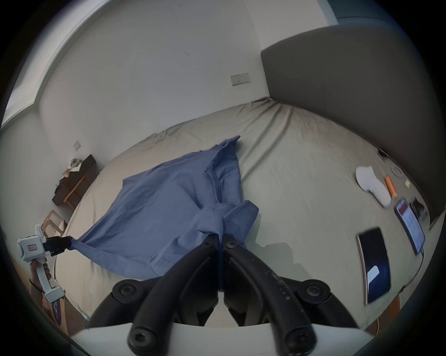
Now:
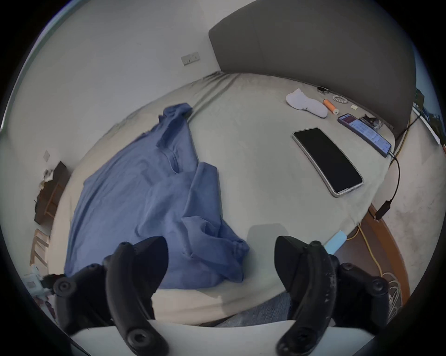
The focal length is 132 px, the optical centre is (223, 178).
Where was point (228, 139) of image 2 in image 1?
[298, 229]
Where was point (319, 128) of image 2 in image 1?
[380, 228]
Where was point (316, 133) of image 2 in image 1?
[376, 234]
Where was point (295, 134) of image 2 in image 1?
[359, 234]
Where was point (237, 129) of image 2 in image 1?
[307, 215]
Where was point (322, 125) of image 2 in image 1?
[382, 219]
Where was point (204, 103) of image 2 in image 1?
[262, 149]
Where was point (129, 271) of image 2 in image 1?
on the gripper
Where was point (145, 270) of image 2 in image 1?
on the gripper
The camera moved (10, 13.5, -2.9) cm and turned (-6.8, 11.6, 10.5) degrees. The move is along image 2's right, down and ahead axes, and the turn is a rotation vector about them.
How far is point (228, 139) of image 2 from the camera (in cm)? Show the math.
Same point in image 1: (298, 229)
Lens distortion: too large to triangulate
Estimated depth ~ 28.3 cm
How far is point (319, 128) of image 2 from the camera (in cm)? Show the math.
Same point in image 1: (380, 228)
Lens distortion: too large to triangulate
Estimated depth ~ 22.7 cm
